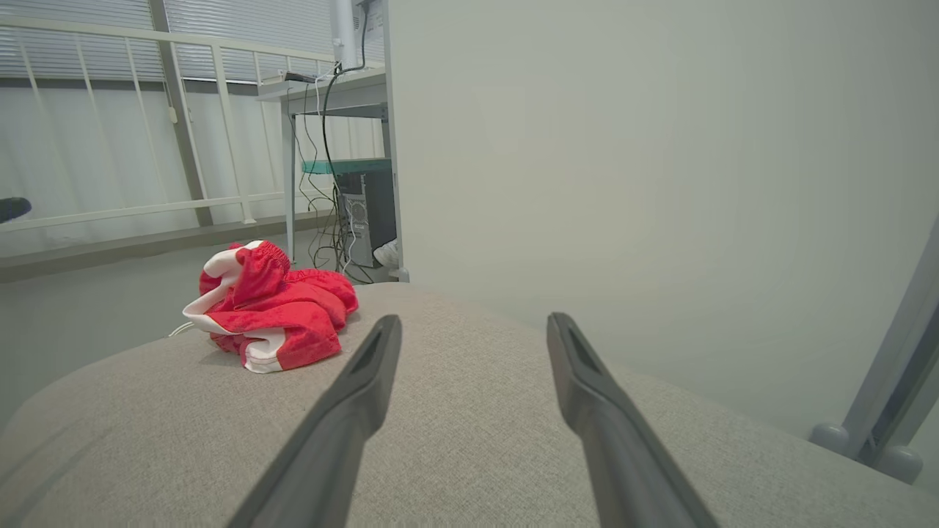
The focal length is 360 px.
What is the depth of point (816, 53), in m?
0.399
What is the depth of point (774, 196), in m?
0.457
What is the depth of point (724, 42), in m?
0.458
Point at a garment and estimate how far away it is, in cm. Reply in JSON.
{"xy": [272, 310], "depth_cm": 34.9}
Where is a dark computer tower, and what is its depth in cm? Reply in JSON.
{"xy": [363, 177], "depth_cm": 143.4}
